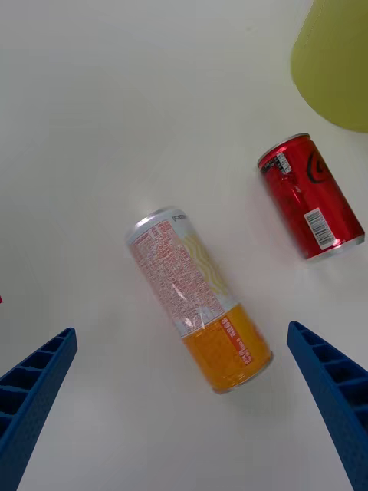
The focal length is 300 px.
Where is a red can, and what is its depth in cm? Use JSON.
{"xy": [310, 196], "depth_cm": 24.5}
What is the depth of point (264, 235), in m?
0.28
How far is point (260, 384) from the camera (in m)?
0.24
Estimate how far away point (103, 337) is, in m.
0.24
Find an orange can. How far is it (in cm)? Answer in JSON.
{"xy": [199, 299], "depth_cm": 20.4}
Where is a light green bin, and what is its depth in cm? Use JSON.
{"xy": [336, 61], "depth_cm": 28.0}
